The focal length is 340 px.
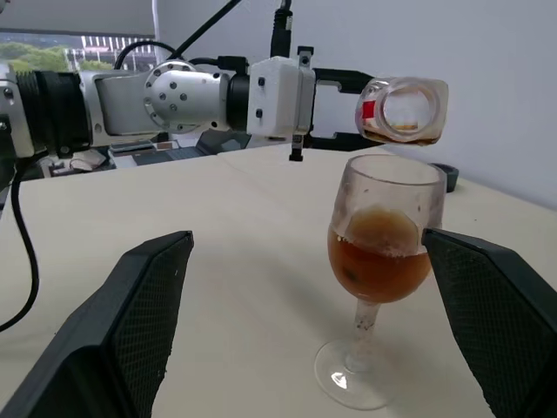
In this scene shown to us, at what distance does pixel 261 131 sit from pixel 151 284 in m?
0.19

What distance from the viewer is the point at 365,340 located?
29.4 centimetres

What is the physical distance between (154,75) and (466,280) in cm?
26.6

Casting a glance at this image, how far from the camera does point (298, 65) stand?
23.7 cm

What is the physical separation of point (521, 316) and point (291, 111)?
0.20 meters

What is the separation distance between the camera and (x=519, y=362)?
6.5cm

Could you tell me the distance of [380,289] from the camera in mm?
217

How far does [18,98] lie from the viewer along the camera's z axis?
0.787 ft

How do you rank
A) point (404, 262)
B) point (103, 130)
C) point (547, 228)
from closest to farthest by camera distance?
point (404, 262)
point (103, 130)
point (547, 228)

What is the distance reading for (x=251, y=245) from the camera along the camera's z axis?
463 mm

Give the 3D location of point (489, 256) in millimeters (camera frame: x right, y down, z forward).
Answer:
(48, 10, 75)

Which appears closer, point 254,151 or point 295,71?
point 295,71

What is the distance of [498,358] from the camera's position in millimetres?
70

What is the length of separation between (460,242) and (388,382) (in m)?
0.24

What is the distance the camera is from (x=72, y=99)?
0.849ft

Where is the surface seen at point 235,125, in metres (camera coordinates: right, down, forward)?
(-0.032, -0.069, 0.282)

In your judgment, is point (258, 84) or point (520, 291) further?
point (258, 84)

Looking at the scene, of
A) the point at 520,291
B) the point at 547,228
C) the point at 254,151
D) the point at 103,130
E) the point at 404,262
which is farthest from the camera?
the point at 254,151

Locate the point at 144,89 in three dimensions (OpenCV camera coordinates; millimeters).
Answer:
(-102, -95, 270)

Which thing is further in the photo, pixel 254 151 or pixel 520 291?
pixel 254 151

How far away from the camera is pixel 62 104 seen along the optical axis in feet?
0.83

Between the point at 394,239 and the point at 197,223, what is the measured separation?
1.194 feet

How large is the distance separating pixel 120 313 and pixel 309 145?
243 mm
